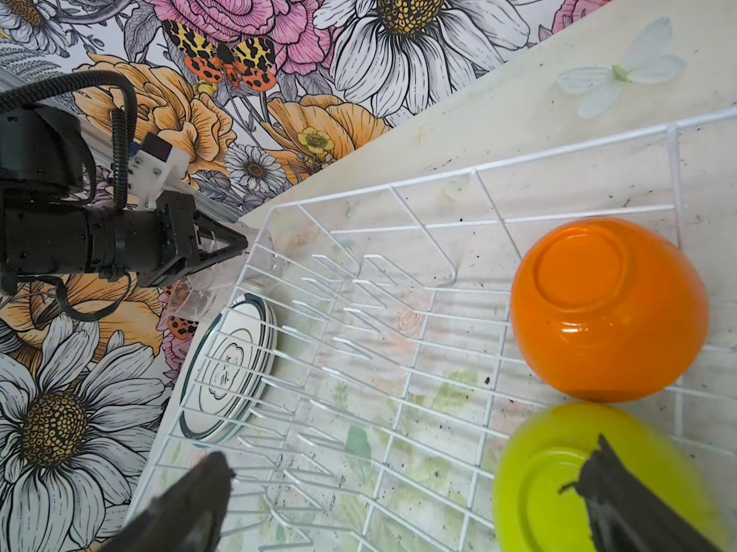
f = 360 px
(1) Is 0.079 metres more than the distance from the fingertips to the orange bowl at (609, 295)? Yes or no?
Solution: No.
